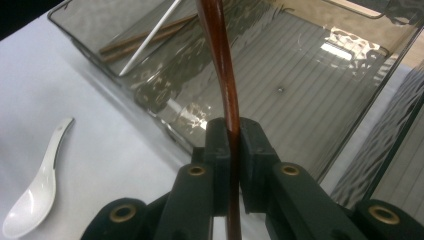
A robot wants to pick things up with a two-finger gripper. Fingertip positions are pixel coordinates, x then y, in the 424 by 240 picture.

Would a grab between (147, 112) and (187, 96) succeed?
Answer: No

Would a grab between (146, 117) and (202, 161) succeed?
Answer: No

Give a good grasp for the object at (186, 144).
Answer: [[164, 146], [181, 126]]

